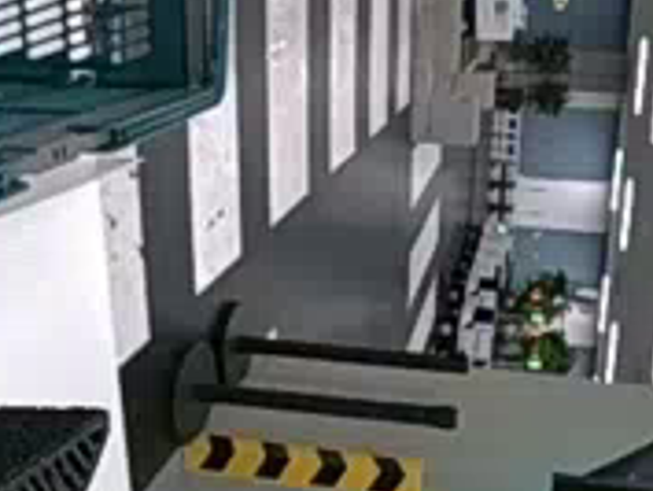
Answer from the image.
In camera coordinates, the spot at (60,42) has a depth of 0.48 meters.
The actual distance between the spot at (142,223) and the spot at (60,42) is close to 1.86 meters.
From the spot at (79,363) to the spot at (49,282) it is 0.08 meters.
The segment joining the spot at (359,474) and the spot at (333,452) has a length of 0.11 meters.
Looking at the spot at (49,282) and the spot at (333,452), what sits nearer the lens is the spot at (49,282).
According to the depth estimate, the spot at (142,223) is 2.31 meters from the camera.
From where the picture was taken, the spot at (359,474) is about 2.60 meters away.
